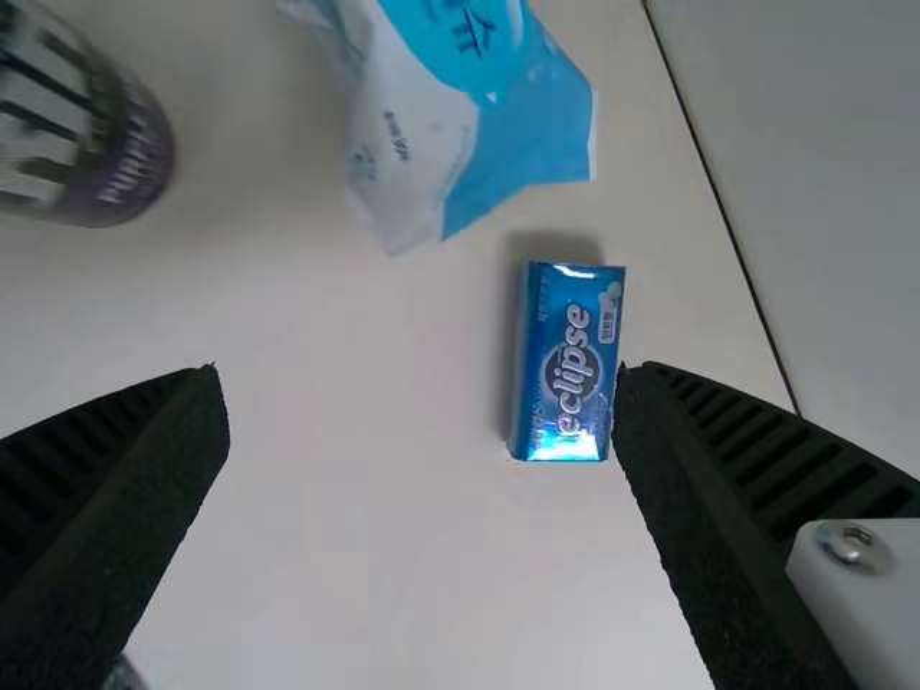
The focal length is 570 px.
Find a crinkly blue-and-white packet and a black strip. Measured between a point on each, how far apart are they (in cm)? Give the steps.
Crinkly blue-and-white packet: at (470, 111), depth ≈ 15.2 cm
Black strip: at (659, 43), depth ≈ 22.4 cm
Gap in the image plane ≈ 9.5 cm
Depth gap = 22.4 - 15.2 = 7.2 cm
Straight-line distance = sqrt(gap in the image plane^2 + depth gap^2) = sqrt(9.5^2 + 7.2^2) = 11.9 cm
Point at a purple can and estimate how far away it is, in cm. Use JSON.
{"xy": [84, 132], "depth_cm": 13.8}
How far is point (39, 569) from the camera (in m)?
0.06
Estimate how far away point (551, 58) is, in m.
0.16
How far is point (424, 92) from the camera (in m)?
0.14
